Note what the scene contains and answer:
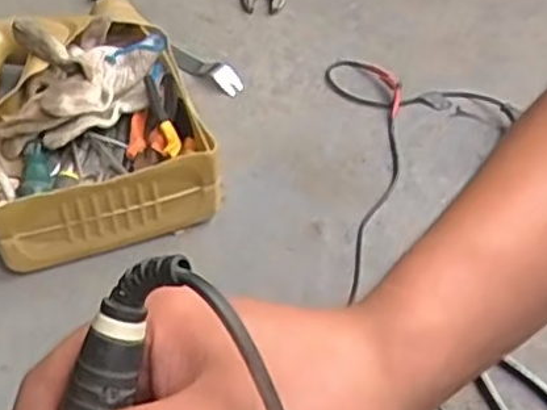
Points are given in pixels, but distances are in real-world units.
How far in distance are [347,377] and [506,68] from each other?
2.457ft

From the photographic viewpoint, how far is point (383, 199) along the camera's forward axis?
75.3cm

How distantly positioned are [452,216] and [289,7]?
69.6 centimetres

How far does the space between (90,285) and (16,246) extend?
75 mm

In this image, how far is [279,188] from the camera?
0.755 meters

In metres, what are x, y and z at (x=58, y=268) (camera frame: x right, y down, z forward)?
(-0.190, 0.056, 0.673)

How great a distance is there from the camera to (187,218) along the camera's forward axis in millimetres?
701

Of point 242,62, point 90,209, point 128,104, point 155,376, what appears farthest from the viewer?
point 242,62

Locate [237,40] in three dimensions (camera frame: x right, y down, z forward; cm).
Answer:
(-4.3, -19.5, 89.3)

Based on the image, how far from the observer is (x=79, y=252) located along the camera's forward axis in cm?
67.5

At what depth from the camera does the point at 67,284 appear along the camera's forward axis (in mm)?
675

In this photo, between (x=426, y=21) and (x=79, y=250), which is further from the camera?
(x=426, y=21)

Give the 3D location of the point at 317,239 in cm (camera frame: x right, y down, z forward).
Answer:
(4.2, 3.3, 72.1)

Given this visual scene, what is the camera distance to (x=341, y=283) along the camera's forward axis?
68.6 cm

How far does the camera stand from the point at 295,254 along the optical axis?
70.8cm

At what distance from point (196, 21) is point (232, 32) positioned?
46mm

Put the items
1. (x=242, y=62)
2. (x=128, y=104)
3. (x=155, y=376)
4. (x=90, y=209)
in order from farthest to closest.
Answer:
(x=242, y=62), (x=128, y=104), (x=90, y=209), (x=155, y=376)

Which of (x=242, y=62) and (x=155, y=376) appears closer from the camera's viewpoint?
(x=155, y=376)

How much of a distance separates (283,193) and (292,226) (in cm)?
4.0

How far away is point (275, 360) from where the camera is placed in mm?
227

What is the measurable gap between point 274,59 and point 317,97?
0.266 feet

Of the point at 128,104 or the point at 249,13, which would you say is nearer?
the point at 128,104

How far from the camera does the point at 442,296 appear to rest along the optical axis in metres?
0.249
